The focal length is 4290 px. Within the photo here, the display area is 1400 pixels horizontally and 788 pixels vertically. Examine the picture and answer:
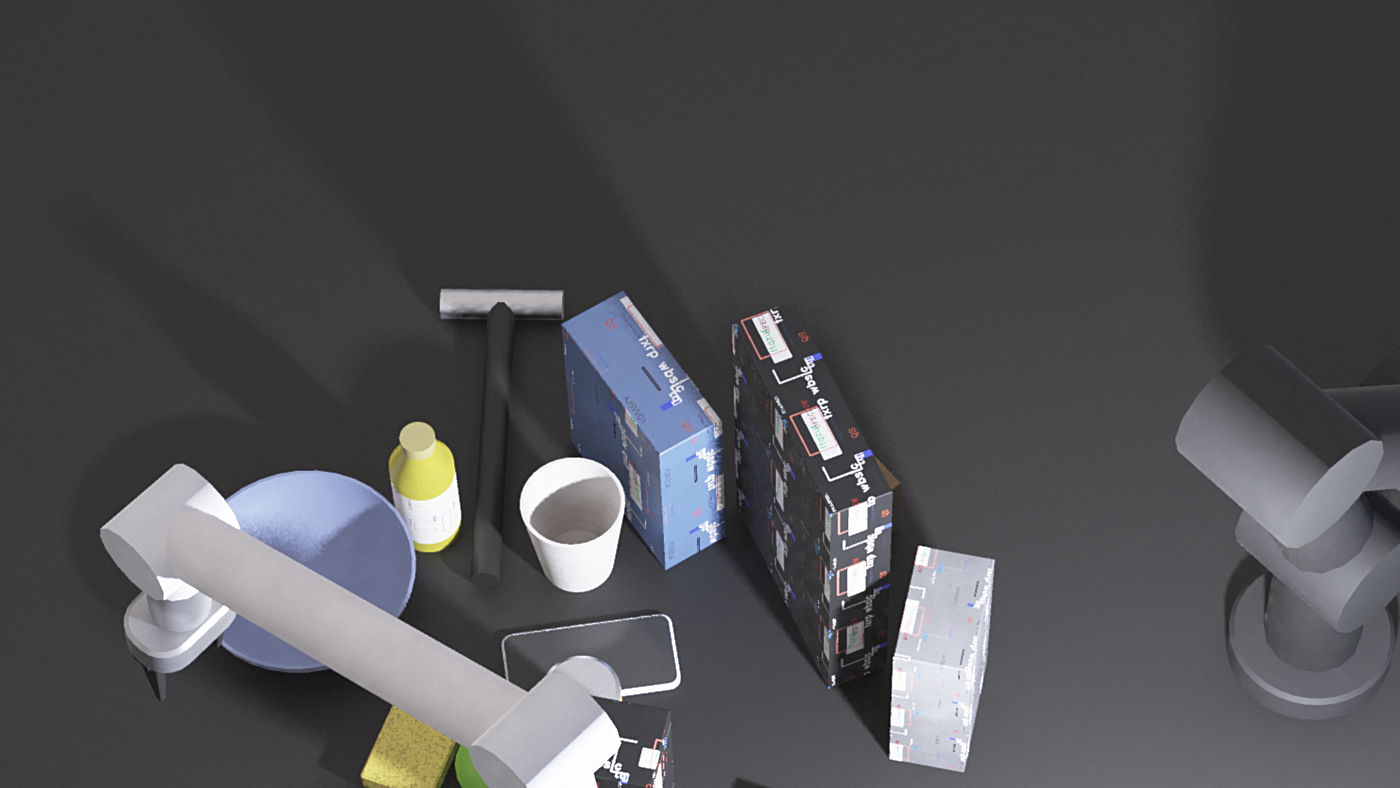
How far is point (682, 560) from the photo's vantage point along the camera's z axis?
3745mm

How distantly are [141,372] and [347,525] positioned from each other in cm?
26.0

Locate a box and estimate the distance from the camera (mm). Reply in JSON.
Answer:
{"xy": [812, 494], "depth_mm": 3463}

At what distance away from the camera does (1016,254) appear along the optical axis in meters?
3.909

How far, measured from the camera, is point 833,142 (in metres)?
3.979

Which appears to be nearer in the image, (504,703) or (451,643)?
(504,703)

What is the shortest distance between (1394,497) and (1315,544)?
39.2 cm

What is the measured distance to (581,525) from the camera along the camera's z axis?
147.80 inches

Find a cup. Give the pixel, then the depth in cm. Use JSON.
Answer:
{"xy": [574, 521], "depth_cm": 375.0}

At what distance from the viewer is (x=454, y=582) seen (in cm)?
373.9

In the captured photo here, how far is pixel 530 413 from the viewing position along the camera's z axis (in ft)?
12.564

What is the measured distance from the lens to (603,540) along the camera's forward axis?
143.63 inches

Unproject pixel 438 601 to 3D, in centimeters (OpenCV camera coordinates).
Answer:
(-22.8, 18.1, 373.0)

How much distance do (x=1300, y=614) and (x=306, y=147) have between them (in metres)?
1.048

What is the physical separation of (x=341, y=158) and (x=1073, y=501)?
762 mm

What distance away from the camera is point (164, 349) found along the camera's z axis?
12.707 ft

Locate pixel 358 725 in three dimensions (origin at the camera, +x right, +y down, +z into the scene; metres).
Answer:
(-0.292, 0.284, 3.667)

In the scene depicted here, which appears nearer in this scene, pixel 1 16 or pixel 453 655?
pixel 453 655

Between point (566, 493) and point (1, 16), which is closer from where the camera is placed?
point (566, 493)
